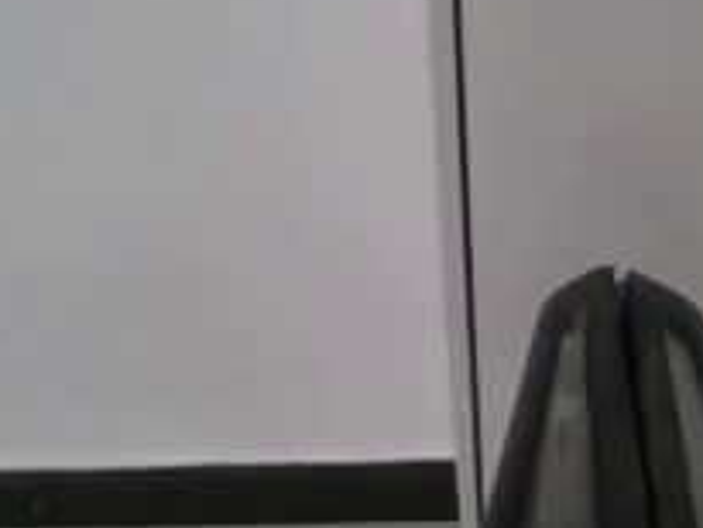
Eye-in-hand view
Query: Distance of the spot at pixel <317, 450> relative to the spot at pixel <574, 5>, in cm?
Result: 60.1 cm
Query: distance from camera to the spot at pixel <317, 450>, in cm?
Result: 93.9 cm
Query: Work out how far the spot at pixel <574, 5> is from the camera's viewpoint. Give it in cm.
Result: 40.2 cm
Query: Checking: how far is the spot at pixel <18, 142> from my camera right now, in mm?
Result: 794 mm
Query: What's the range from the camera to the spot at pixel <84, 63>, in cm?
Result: 75.7 cm
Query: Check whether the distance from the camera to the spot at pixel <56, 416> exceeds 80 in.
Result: no
